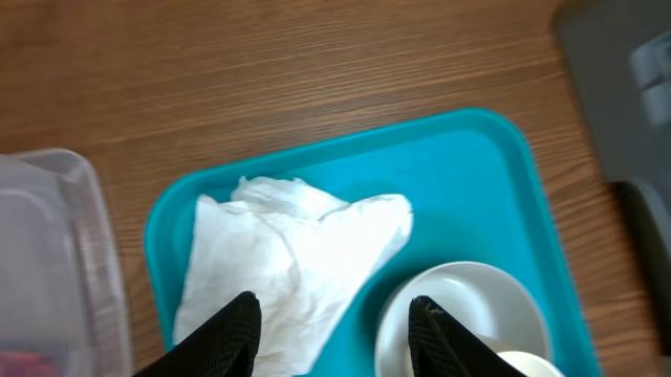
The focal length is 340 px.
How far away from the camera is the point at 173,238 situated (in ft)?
0.812

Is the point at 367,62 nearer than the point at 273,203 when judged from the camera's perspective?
No

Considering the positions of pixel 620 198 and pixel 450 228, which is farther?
pixel 620 198

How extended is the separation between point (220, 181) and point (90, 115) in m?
0.112

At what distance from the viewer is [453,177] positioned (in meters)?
0.282

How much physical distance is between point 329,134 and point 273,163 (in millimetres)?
53

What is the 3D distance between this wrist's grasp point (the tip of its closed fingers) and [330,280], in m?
0.141

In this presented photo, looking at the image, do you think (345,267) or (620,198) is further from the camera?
(620,198)

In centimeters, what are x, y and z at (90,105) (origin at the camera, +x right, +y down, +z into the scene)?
(-18.7, -6.4, 25.5)

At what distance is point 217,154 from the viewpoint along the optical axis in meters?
0.263

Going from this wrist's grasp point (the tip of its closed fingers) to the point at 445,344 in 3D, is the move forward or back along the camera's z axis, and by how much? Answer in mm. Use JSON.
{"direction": "back", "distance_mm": 28}

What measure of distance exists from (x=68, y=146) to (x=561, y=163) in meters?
0.402

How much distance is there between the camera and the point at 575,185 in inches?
11.79

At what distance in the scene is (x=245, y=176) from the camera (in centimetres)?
25.7

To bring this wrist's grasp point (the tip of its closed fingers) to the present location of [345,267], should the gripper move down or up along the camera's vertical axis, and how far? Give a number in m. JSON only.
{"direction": "down", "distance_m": 0.021}

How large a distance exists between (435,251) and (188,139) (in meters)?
0.213

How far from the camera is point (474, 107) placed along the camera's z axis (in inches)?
11.63

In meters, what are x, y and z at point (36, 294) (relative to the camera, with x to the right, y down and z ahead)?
(-0.204, 0.071, 0.228)

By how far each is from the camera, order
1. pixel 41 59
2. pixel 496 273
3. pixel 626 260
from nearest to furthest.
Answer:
pixel 496 273, pixel 41 59, pixel 626 260

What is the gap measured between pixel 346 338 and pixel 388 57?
0.232 m

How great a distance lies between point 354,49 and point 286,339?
232mm

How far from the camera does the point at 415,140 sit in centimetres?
28.1

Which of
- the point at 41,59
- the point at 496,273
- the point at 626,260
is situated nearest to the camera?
the point at 496,273

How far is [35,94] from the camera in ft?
0.824

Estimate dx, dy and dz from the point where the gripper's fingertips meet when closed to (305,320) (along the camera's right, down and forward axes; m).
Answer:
(-0.020, 0.054, 0.132)

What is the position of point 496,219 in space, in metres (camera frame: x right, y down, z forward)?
(0.132, 0.025, 0.283)

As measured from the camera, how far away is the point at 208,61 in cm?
27.1
